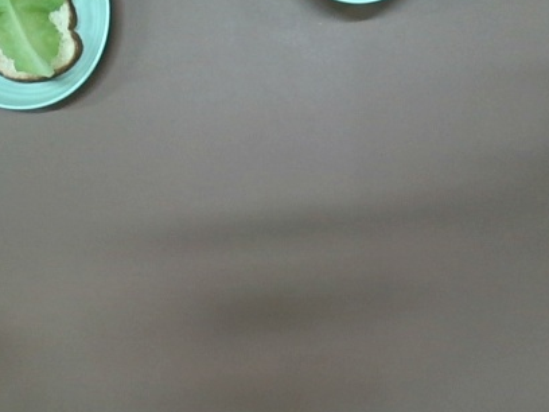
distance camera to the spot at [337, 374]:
60.2 centimeters.
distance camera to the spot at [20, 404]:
62.7 centimeters.
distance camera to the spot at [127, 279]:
59.3 centimeters.
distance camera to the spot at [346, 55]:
54.2 centimeters.
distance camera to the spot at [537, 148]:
54.9 centimeters.
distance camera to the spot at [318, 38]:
54.1 centimeters.
